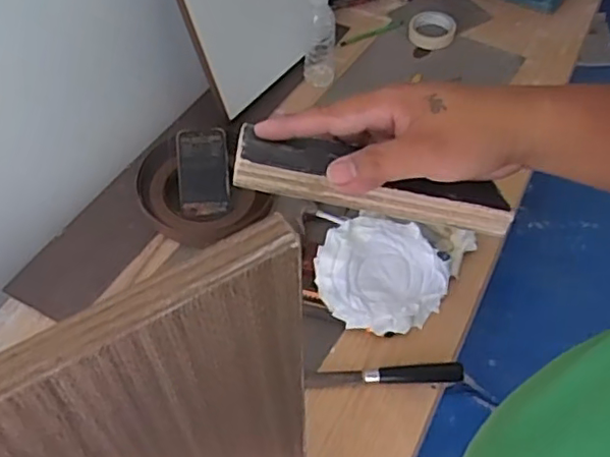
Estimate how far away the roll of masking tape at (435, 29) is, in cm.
132.8
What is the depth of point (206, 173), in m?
1.028
